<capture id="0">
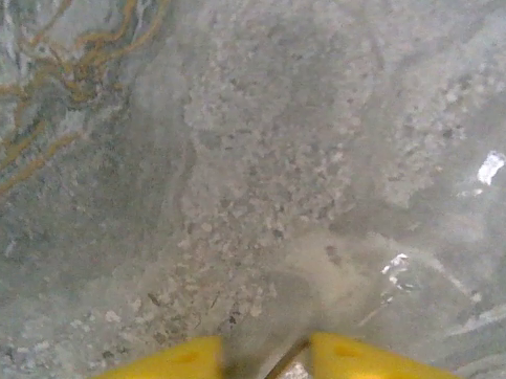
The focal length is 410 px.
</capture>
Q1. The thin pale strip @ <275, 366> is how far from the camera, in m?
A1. 0.094

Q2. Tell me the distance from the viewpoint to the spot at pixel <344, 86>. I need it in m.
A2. 0.078

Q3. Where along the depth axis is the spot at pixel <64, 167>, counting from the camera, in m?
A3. 0.083

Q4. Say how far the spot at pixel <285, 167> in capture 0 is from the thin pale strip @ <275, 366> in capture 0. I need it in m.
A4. 0.047

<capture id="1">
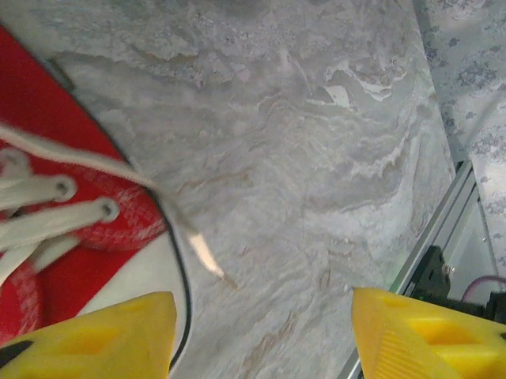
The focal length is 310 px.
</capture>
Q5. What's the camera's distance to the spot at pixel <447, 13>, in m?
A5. 0.443

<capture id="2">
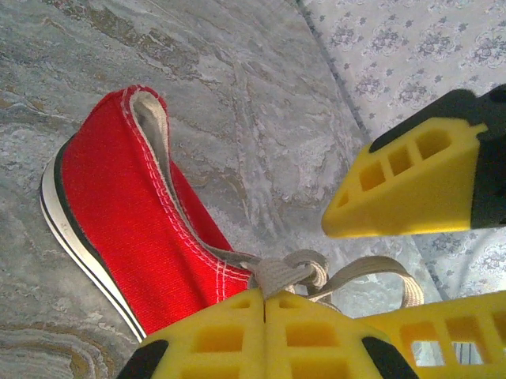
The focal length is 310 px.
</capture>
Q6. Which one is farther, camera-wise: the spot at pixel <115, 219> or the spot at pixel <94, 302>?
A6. spot at pixel <94, 302>

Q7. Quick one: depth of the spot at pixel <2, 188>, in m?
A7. 0.138

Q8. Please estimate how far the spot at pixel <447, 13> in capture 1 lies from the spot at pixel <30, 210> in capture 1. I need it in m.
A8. 0.556

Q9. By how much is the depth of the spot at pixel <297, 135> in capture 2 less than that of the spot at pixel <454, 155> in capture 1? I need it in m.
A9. 0.156

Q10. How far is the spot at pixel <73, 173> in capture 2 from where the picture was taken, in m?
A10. 0.128

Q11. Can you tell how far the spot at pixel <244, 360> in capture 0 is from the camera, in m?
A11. 0.094

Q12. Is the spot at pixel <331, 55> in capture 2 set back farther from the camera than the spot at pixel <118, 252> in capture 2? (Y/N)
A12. Y

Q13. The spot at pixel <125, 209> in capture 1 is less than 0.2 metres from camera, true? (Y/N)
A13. Y

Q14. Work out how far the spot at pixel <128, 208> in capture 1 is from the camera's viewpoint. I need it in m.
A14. 0.121

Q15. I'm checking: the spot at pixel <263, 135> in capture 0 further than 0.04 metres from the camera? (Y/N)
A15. Y

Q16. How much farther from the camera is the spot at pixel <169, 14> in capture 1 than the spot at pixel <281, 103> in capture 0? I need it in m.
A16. 0.096

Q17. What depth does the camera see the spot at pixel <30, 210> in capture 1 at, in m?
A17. 0.096

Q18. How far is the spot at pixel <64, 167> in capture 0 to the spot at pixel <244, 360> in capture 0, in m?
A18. 0.058

